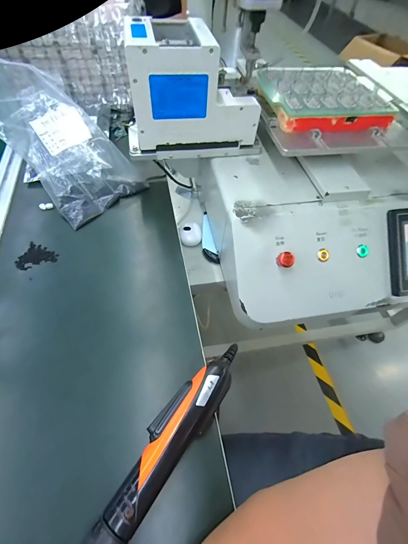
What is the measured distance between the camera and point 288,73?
48.5 centimetres

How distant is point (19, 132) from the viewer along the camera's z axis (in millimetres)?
440

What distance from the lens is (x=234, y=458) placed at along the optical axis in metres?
0.411

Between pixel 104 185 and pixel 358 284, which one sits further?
pixel 104 185

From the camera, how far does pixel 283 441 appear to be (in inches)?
17.90

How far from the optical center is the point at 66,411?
60.8 cm

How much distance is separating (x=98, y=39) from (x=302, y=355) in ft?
3.874

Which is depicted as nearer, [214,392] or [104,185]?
[214,392]

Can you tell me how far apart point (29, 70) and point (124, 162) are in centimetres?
19.2

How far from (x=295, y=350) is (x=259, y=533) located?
0.948 meters

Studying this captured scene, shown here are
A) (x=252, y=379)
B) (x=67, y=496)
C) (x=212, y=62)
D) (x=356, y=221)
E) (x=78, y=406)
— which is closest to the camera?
(x=212, y=62)

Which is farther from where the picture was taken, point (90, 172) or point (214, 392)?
point (90, 172)

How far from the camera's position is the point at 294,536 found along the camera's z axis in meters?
0.192

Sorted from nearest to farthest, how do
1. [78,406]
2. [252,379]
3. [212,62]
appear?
[212,62]
[78,406]
[252,379]

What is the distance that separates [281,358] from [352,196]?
2.650 ft

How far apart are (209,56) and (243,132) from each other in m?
0.126

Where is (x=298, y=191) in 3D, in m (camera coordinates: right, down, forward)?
(0.156, -0.134, 0.429)

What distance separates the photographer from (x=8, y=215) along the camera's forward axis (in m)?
0.473

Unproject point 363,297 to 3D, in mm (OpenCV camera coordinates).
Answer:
(264, 42, 429)

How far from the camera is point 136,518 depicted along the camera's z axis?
0.766ft

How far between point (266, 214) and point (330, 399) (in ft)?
3.054

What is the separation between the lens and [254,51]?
16.19 inches

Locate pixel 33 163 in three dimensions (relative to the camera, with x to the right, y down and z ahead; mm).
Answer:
(-294, -188, 448)
